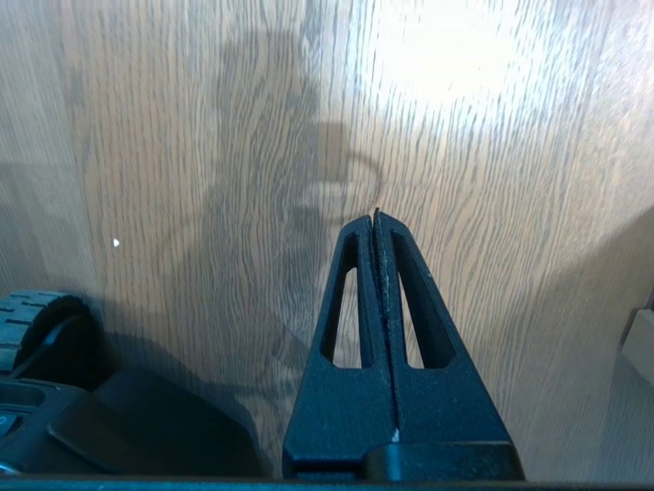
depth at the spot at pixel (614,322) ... 49.3 cm
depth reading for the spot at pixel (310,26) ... 39.8 cm
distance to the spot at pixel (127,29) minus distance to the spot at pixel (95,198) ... -6.5 cm
